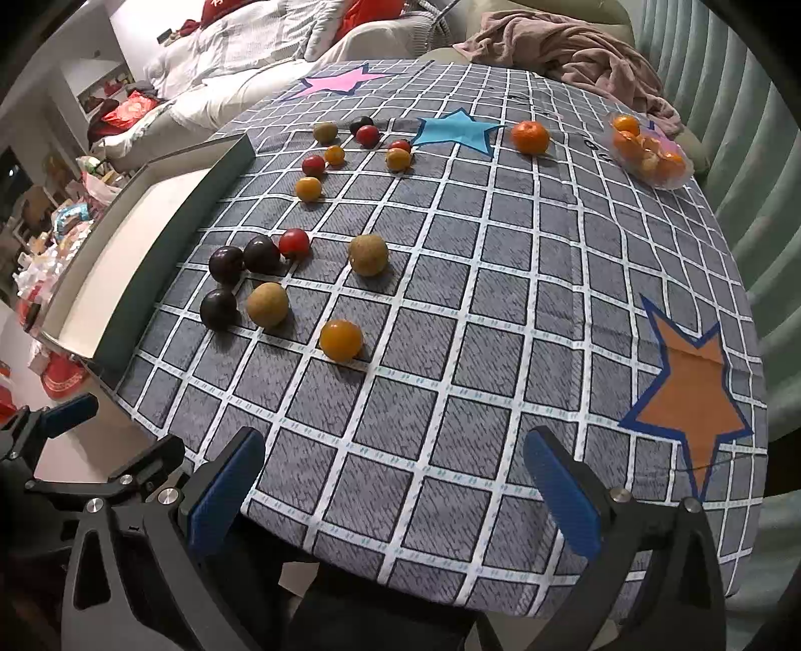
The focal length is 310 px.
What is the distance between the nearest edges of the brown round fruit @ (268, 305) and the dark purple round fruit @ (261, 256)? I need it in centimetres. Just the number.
3.1
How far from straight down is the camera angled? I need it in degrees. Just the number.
29
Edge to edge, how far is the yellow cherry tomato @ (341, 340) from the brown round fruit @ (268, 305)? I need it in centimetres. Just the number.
3.1
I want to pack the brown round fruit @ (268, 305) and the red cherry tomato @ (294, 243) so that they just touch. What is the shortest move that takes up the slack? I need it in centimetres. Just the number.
3.2
